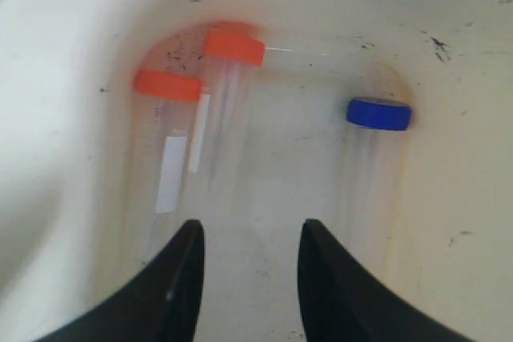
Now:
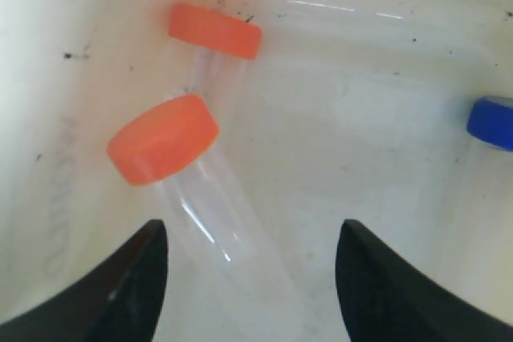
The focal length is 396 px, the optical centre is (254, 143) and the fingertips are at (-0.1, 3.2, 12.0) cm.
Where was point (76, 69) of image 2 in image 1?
[104, 99]
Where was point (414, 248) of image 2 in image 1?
[320, 204]
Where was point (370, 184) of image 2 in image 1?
[291, 163]
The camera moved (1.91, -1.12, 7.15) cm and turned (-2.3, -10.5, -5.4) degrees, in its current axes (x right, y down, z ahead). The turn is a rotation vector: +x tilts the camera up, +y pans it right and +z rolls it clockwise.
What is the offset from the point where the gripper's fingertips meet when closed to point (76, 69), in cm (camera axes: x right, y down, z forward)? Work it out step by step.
Match in image 1: (104, 99)
Lens distortion: small
Corrected for the turn = (104, 99) rotated by (2.3, 10.5, 5.4) degrees = (187, 75)
Shift in x = 187 - 76 = 111 px
Pixels from centre = 187 - 254 = -67 px
Depth = (focal length · move right - pixels from centre · move ahead) / shift = (396 · 1.91 - (-67) · 7.15) / 111 = (756.36 - (-479.05)) / 111 = 1235.41 / 111 = 11.1 cm
Right of the camera = (x - centre x) · depth / focal length = (76 - 254) · 11.1 / 396 = -5.0 cm
Down from the camera = (y - centre y) · depth / focal length = (69 - 143) · 11.1 / 396 = -2.1 cm
From the fingertips = (right, down, depth) - fingertips = (-5.0, -2.1, 11.1) - (-0.1, 3.2, 12.0) = (-4.9, -5.3, -0.9) cm
Would the fingertips close on that exact spot? no
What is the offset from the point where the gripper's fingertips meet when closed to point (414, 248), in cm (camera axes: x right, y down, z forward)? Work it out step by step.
Match in image 1: (320, 204)
Lens distortion: small
Corrected for the turn = (320, 204) rotated by (2.3, 10.5, 5.4) degrees = (391, 200)
Shift in y = 200 - 248 = -48 px
Pixels from centre = 200 - 143 = 57 px
Depth = (focal length · move down - pixels from centre · move ahead) / shift = (396 · (-1.12) - 57 · 7.15) / (-48) = (-443.52 - 407.55) / (-48) = -851.07 / (-48) = 17.7 cm
Right of the camera = (x - centre x) · depth / focal length = (414 - 254) · 17.7 / 396 = 7.2 cm
Down from the camera = (y - centre y) · depth / focal length = (248 - 143) · 17.7 / 396 = 4.7 cm
From the fingertips = (right, down, depth) - fingertips = (7.2, 4.7, 17.7) - (-0.1, 3.2, 12.0) = (7.3, 1.5, 5.7) cm
Would the fingertips close on that exact spot? no
